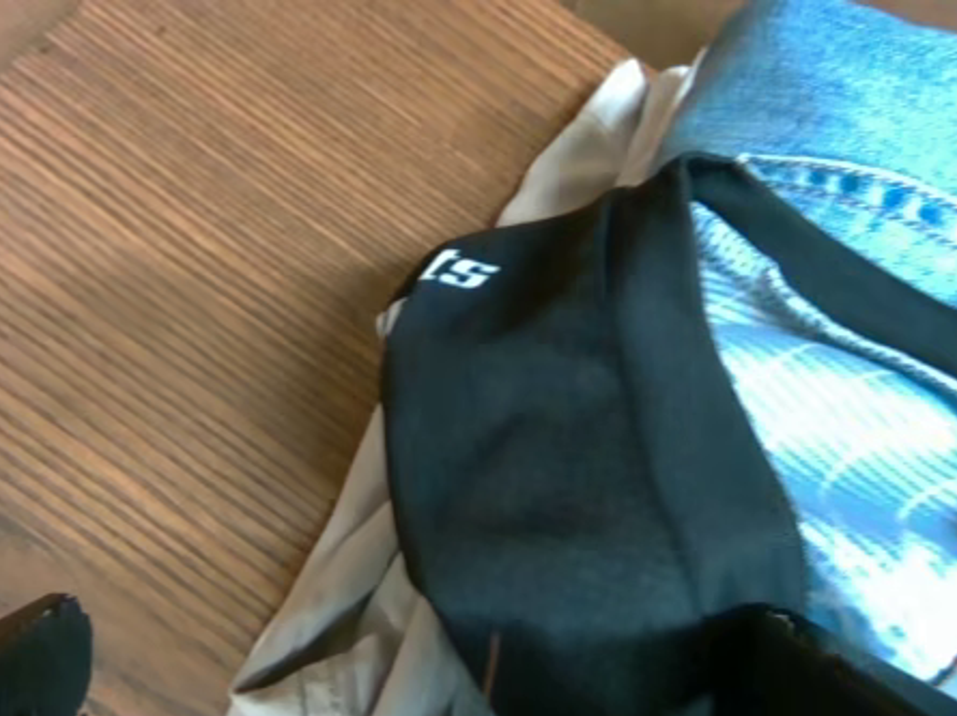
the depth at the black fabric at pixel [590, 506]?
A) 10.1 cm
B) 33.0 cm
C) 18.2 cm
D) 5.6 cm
A
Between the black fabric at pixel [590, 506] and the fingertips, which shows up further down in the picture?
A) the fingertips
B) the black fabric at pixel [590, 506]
A
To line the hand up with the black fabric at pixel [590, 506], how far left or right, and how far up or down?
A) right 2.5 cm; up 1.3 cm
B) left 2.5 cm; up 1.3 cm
A
